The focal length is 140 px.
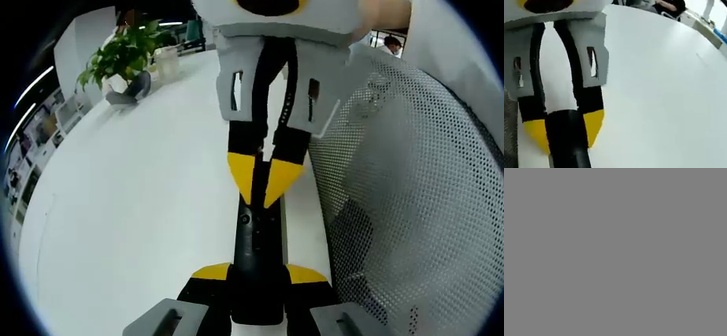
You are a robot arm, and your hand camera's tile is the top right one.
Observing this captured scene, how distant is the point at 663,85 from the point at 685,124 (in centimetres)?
8.5

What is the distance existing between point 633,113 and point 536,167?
145mm

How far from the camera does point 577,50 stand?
0.114m

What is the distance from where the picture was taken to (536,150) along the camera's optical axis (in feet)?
0.413

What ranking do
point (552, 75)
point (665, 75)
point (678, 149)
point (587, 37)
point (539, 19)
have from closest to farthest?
1. point (539, 19)
2. point (587, 37)
3. point (678, 149)
4. point (552, 75)
5. point (665, 75)

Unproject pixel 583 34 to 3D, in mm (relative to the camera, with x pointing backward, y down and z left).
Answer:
(-111, -42, 24)

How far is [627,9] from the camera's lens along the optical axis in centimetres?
67.1

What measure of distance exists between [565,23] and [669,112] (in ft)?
0.648

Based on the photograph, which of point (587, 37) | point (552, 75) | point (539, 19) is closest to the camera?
point (539, 19)

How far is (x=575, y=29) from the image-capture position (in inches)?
4.24

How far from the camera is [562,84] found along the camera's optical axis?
0.204 m

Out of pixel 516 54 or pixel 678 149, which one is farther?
pixel 678 149

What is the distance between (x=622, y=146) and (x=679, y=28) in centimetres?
78.8

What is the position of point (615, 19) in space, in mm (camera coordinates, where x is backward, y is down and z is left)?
(-490, -243, -16)

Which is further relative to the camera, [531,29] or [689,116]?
[689,116]

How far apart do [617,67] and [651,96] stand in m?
0.082

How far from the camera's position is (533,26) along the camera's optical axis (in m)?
0.092

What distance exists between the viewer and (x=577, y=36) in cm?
11.0

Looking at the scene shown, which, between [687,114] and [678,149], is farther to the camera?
[687,114]

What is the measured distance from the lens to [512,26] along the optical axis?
3.18 inches

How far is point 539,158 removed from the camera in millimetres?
120

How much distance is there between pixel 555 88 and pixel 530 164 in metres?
0.115

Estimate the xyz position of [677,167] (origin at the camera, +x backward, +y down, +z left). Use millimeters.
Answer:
(-157, 103, -93)
